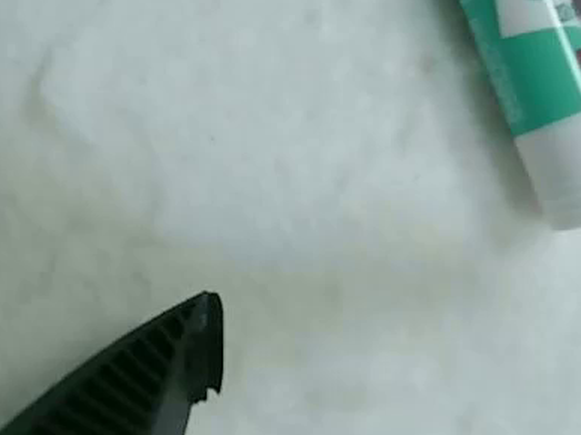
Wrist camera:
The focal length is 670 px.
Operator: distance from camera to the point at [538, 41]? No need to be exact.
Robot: Roughly 152mm.
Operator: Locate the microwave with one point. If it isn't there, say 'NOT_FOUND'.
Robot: NOT_FOUND
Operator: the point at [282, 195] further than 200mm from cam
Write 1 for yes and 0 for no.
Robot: 0
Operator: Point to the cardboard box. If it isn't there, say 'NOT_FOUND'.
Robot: NOT_FOUND
